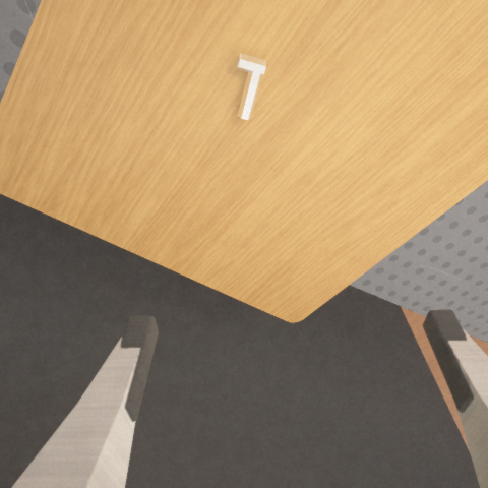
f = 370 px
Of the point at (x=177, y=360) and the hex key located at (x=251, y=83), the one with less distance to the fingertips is the hex key located at (x=251, y=83).
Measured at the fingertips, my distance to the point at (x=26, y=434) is 37.3 centimeters.
